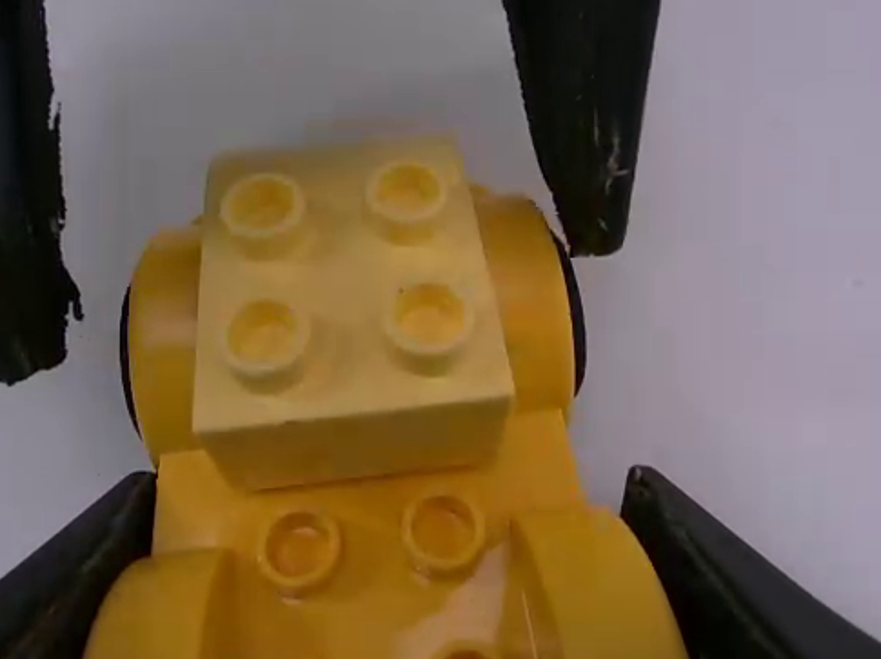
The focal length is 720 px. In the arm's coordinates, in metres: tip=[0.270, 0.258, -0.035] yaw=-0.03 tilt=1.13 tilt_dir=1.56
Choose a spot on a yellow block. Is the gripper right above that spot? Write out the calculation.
Yellow block: at (351, 356)
Spot straight below the gripper: (397, 512)
Offset right in the picture ≈ -0.003 m
Offset up in the picture ≈ 0.007 m
Picture right, in the arm's axes = (cos(yaw), sin(yaw)) = (cos(-0.03), sin(-0.03)) = (1.000, -0.030)
Picture up, in the arm's axes = (-sin(yaw), cos(yaw)) = (0.030, 1.000)
Move = offset right · picture right + offset up · picture up = -0.003 · (1.000, -0.030) + 0.007 · (0.030, 1.000) = (-0.003, 0.007) m
Goal = tip + move = (0.270, 0.258) + (-0.003, 0.007) = (0.267, 0.265) m
Length of the move = √((-0.003)² + 0.007²) = 0.008 m
Lined up (within 0.02 m)? 0.008 < 0.02, so yes
